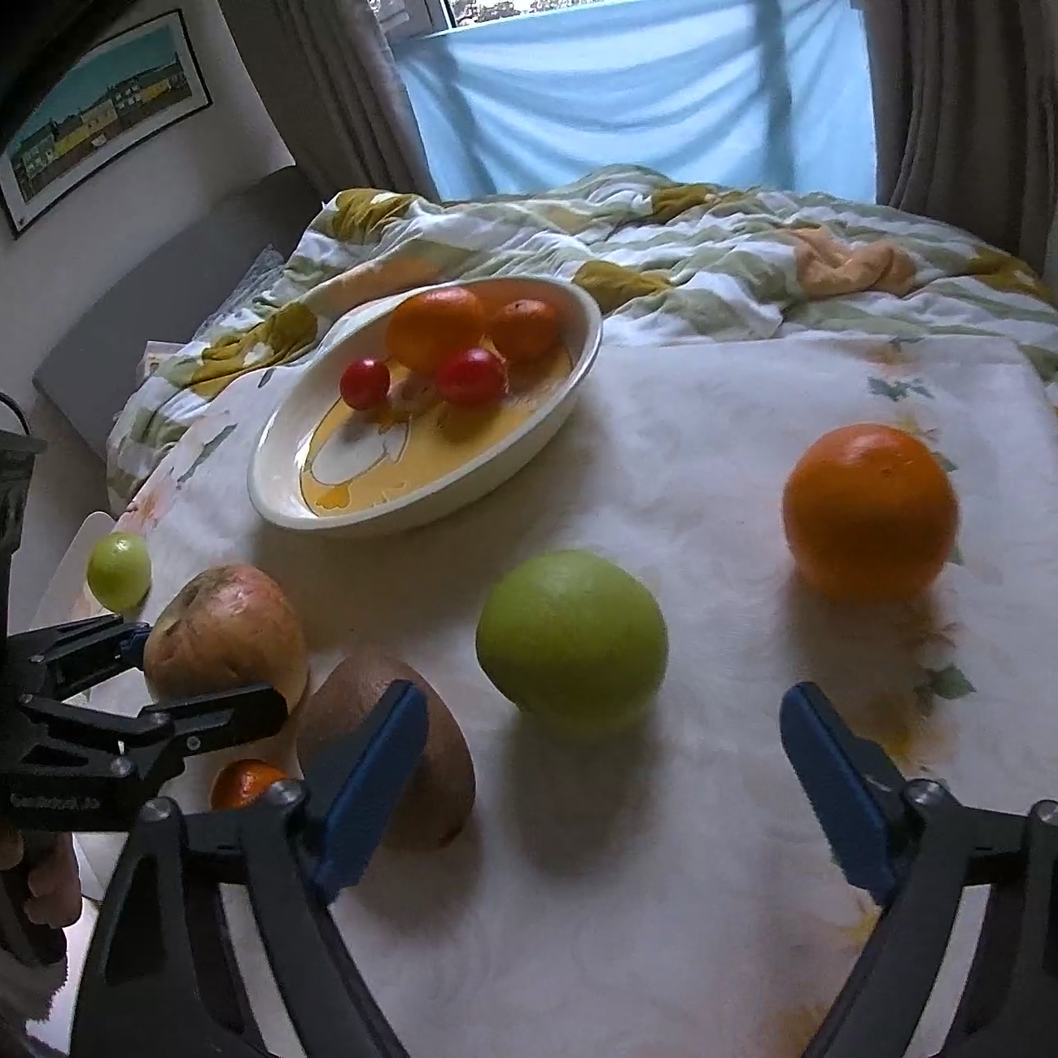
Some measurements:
**is the brown fruit at x=435, y=802 left or right of the orange at x=869, y=504 in this picture?**
left

**Express, in the camera's frame, the shift needed to bring the white bowl at x=358, y=336 to the location of the orange at x=869, y=504: left/right, up/down, forward/back. (in inches)**
9.2 to the right; 5.1 down; 6.1 back

**For the white bowl at x=358, y=336 to reach the smooth green round fruit at x=570, y=637, which vertical direction in the image does it need to move?**
down

**Horizontally in the photo, is the path from the smooth green round fruit at x=570, y=637 to the white bowl at x=358, y=336 to the right or to the left?**
left

**Is the smooth green round fruit at x=570, y=637 thinner than 3 inches across?**
Yep

**quick depth q: does the smooth green round fruit at x=570, y=637 need to go farther from the cam or closer to the cam to get to the white bowl at x=358, y=336?**
farther

